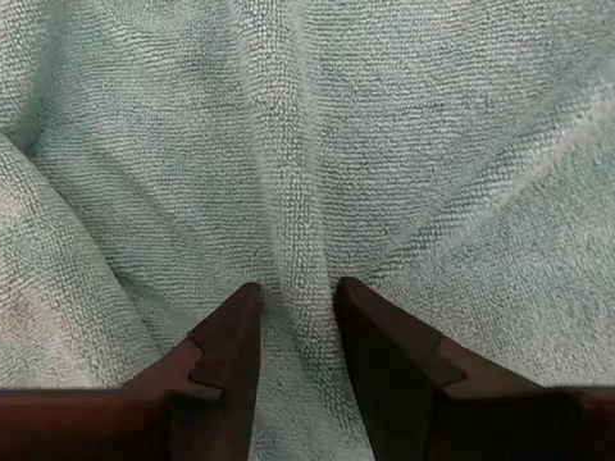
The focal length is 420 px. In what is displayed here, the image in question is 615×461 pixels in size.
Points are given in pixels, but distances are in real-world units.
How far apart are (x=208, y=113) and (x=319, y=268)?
0.05 meters

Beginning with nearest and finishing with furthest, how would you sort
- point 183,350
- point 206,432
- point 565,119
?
point 206,432 → point 183,350 → point 565,119

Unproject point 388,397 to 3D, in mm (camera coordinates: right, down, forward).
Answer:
(14, 30, 76)

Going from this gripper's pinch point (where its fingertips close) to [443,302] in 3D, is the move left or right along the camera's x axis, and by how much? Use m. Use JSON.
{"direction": "right", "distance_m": 0.034}

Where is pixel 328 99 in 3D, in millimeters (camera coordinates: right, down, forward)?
(5, -32, 103)

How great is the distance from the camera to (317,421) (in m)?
0.11

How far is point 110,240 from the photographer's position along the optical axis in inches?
4.26

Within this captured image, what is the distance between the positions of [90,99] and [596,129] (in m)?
0.12

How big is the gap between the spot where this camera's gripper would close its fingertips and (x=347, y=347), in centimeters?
1.8

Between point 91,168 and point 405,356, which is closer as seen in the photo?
point 405,356

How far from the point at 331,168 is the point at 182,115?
41 mm

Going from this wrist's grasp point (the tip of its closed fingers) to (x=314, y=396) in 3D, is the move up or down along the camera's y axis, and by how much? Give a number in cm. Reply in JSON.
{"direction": "down", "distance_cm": 2.4}

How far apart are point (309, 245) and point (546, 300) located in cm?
5.7

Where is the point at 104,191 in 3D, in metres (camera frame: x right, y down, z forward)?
(-0.055, -0.011, 0.108)

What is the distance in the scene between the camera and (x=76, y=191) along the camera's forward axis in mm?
108

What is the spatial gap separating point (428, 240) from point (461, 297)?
1.6cm

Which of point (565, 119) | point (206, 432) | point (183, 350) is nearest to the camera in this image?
point (206, 432)

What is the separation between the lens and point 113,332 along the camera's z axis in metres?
0.10

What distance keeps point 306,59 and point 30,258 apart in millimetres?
83

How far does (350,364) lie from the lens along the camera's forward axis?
0.10m

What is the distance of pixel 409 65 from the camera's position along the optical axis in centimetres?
10.3

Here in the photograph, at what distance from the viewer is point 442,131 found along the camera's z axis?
4.04 inches

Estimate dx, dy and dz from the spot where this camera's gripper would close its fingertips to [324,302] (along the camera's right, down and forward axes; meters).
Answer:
(0.005, -0.001, -0.006)

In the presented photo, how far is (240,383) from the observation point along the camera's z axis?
0.217 feet

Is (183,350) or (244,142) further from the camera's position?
(244,142)

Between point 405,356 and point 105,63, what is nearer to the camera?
point 405,356

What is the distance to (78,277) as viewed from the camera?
0.10 metres
